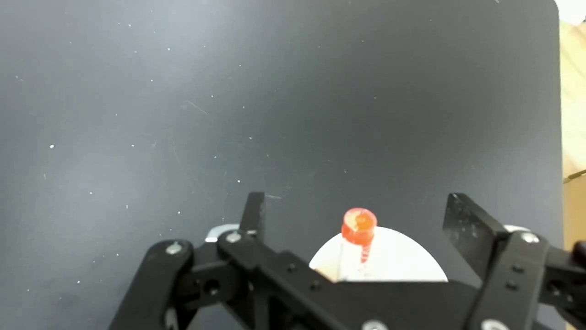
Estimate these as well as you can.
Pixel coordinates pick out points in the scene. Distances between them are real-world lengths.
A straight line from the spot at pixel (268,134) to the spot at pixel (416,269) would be 189 millimeters long.
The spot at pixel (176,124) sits 303 millimeters from the camera.
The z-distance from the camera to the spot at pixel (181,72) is 327 millimeters.
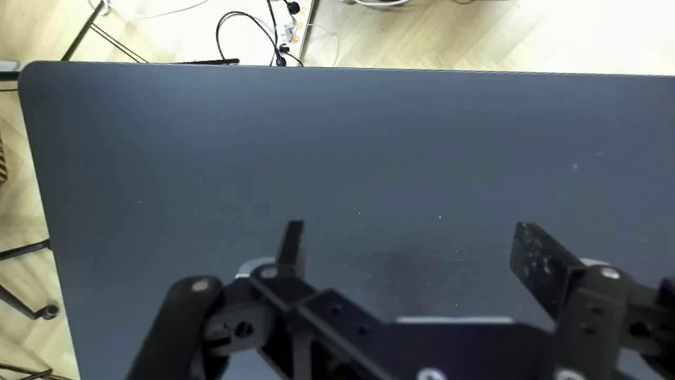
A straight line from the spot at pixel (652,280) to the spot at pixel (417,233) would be 337 millimeters long.
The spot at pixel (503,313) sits 610 millimeters from the camera.
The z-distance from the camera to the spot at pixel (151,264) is 699 millimeters.
